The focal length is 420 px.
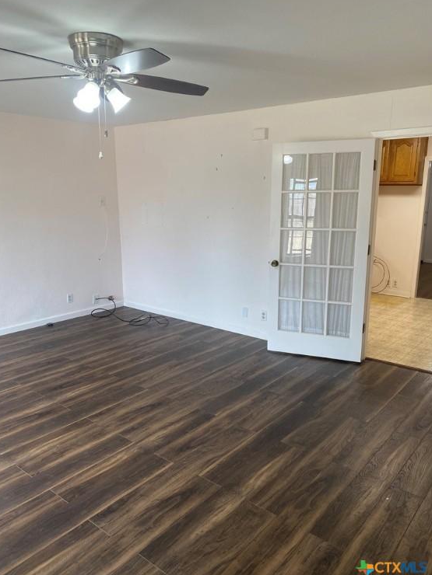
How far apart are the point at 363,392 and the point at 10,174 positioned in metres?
4.35

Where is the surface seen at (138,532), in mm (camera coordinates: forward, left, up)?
(2083, 381, -1214)

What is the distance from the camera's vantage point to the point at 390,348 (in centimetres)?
453

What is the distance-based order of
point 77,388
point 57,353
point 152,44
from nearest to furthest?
point 152,44, point 77,388, point 57,353

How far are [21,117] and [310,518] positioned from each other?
487 centimetres

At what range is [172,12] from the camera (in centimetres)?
204

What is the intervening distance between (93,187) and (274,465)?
439 centimetres

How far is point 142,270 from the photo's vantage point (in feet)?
19.5

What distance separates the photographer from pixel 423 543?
2.01m

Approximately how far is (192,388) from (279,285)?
1441 millimetres

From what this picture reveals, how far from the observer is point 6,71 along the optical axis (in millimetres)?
3034

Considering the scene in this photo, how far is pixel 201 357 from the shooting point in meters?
4.33

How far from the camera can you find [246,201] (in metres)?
4.64

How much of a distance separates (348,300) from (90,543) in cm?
299

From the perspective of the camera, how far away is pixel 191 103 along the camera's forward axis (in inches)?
161

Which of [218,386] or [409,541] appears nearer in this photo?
[409,541]

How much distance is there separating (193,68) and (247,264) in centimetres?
228

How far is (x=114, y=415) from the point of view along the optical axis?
321cm

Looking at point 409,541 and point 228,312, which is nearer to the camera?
point 409,541

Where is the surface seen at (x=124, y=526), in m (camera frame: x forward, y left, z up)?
(2.12, 0.46, -1.20)

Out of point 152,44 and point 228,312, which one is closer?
point 152,44

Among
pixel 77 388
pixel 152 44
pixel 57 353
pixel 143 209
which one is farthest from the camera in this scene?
pixel 143 209

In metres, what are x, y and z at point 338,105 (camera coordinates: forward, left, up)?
(3.92, -1.13, 1.69)
